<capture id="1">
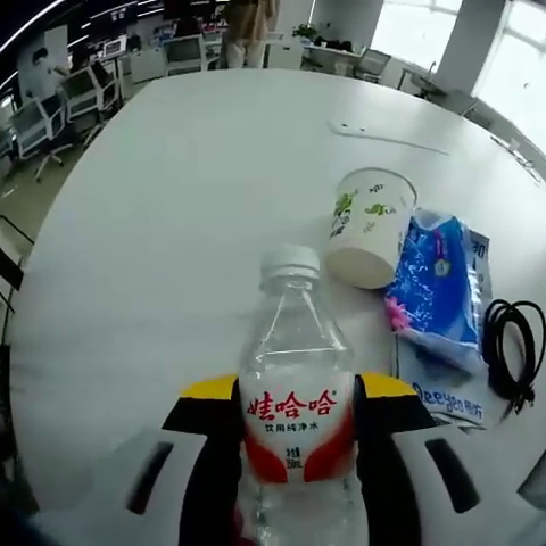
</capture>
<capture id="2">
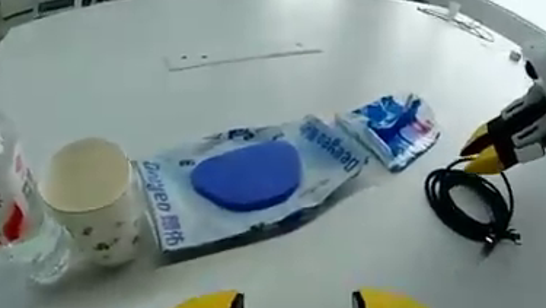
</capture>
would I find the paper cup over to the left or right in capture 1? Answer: right
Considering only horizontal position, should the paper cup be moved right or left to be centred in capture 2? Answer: right
